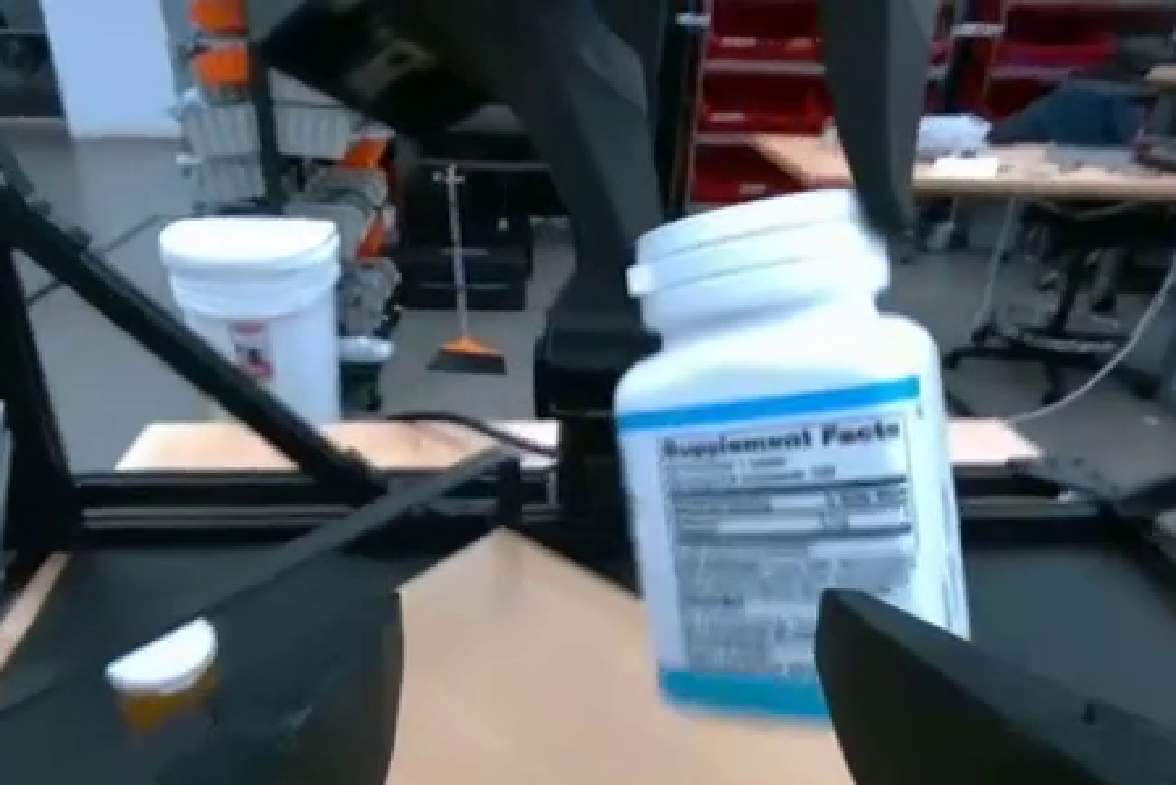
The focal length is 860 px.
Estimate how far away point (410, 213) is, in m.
3.473
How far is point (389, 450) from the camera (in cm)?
67.2
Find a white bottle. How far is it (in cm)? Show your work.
Position in the image: (780, 416)
Edge pixels: (750, 204), (823, 716)
Size in pixels = √((823 - 750)² + (716 - 204)²) = 517 px
Actual size ≈ 7.9 cm
Depth = focal length · actual size / size in pixels = 860 · 7.9 / 517 = 13.1 cm
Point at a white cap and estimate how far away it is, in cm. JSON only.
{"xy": [158, 670], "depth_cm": 36.1}
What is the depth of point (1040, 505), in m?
0.589
